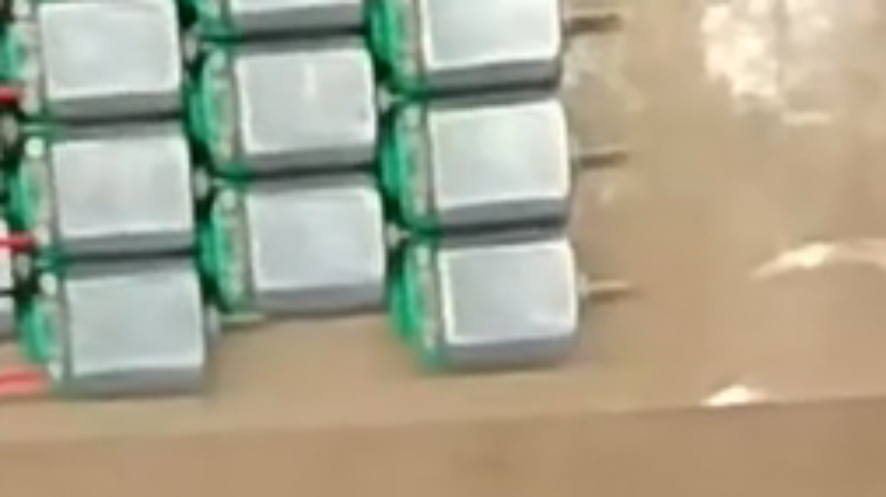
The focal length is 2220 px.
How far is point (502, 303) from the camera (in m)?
0.319
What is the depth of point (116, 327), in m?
0.323
